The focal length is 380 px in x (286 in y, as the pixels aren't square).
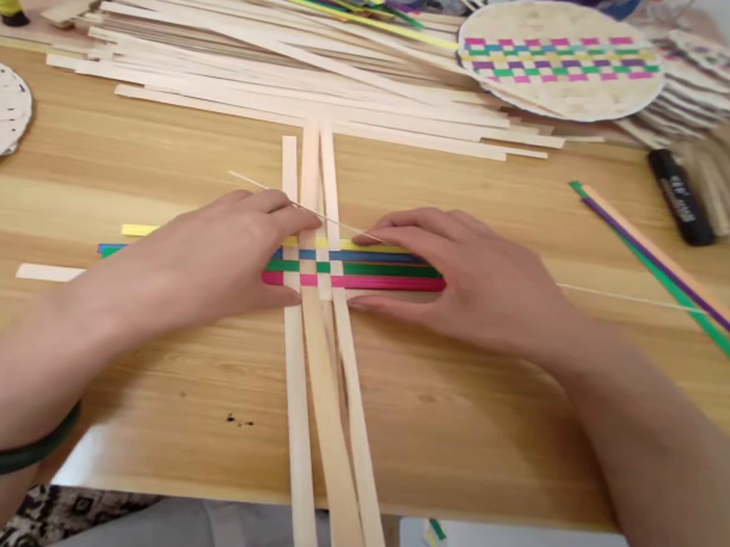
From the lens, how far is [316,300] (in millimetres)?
250

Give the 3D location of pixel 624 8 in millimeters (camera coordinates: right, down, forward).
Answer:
(285, -401, 477)

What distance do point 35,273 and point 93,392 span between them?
0.094 metres

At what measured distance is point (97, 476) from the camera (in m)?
0.187

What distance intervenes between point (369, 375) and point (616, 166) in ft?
1.176

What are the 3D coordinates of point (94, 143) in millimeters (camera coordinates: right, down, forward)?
(-196, -127, 230)

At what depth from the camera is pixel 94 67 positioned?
0.247 metres

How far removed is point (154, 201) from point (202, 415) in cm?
18.1

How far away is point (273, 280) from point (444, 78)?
29.2cm

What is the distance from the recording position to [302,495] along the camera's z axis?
0.682 ft

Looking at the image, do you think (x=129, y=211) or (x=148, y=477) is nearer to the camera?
(x=148, y=477)

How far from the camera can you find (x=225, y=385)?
21.4 centimetres

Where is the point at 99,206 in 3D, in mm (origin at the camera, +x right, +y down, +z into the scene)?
(-176, -58, 215)

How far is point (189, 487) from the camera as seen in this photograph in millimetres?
196

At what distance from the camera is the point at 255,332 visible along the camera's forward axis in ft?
0.755

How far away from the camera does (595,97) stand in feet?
1.218

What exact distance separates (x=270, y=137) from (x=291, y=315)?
0.190 m

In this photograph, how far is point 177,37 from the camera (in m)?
0.266

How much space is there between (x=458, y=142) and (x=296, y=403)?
1.014 ft
